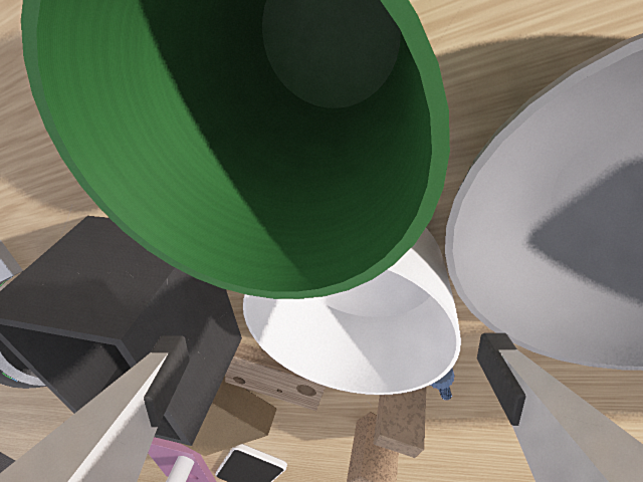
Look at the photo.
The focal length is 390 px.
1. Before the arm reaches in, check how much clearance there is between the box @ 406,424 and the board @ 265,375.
42 millimeters
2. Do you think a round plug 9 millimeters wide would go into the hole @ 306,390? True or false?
True
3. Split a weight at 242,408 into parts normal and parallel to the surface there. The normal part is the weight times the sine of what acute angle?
0 deg
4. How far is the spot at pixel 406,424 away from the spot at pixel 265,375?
116 millimeters
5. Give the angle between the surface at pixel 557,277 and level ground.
36 deg
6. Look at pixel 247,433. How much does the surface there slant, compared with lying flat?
0 deg
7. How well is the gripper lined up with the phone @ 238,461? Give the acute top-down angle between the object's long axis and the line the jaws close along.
67 deg
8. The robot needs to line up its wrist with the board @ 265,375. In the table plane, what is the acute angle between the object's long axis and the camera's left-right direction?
10 deg
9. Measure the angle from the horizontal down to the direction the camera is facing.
47 deg
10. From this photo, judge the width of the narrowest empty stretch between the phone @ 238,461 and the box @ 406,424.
244 millimeters
